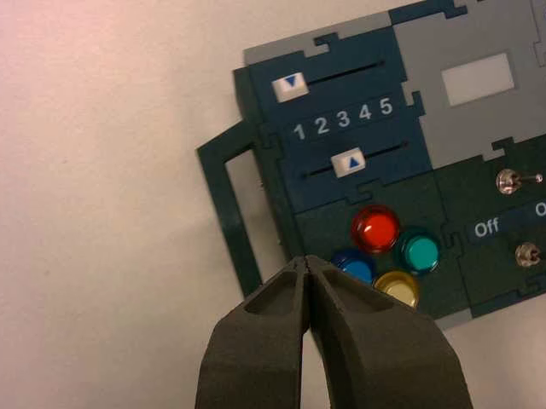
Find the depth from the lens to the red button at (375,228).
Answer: approximately 234mm
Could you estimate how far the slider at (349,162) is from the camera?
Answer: approximately 226mm
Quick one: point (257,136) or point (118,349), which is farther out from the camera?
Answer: point (118,349)
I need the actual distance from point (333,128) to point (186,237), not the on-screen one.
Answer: approximately 160mm
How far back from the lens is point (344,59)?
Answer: approximately 237mm
